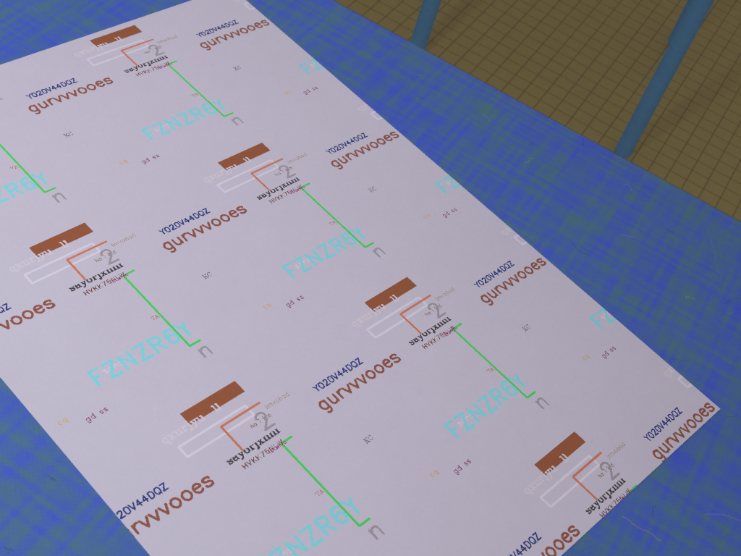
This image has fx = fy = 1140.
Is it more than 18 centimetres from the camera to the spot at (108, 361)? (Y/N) Y
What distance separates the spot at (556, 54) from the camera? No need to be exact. 201 centimetres
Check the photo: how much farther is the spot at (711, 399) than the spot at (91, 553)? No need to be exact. 10 centimetres
